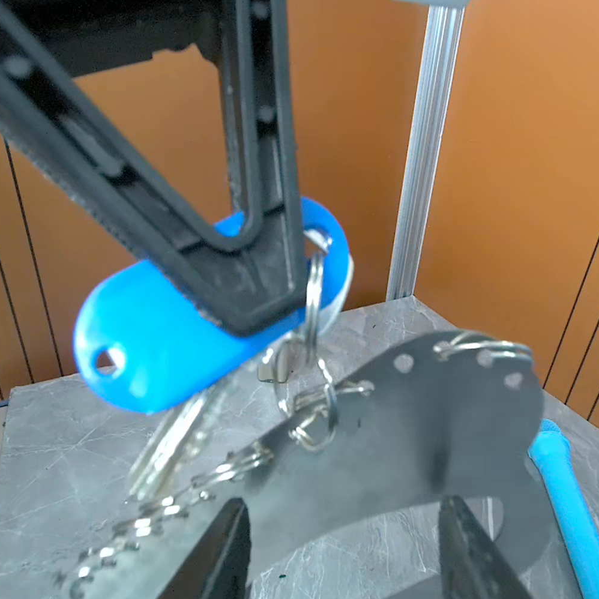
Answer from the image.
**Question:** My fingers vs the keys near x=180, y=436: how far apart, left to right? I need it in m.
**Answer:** Left by 0.027m

